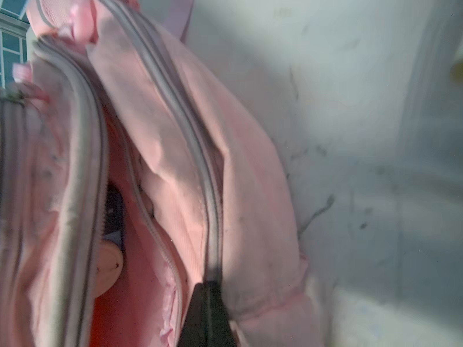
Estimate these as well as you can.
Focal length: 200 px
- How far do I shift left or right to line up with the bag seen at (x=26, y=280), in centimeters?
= 7.6 to the left
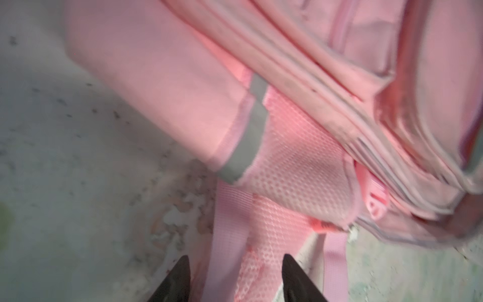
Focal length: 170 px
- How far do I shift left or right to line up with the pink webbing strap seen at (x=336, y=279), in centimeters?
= 9.8 to the right
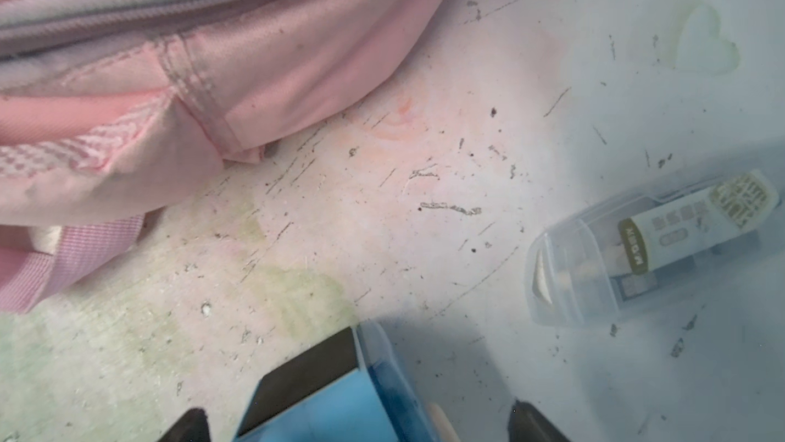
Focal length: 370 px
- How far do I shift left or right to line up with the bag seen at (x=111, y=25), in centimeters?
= 5.6 to the left
